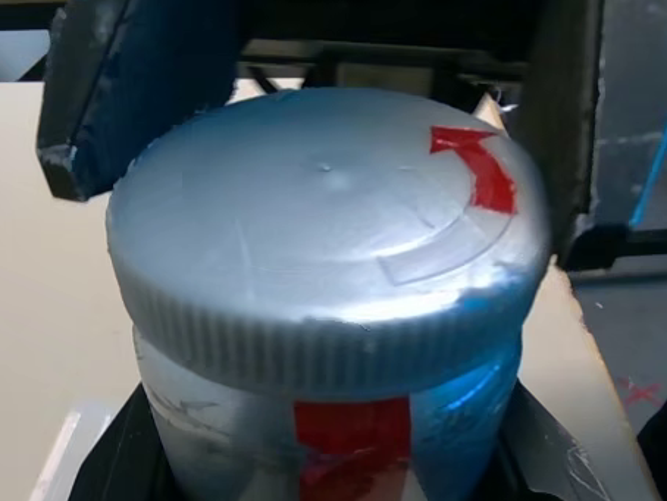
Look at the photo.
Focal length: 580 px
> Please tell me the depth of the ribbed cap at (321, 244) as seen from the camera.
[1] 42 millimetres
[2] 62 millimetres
2
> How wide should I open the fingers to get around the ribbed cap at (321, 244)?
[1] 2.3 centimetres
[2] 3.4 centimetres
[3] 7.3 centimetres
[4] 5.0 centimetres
4
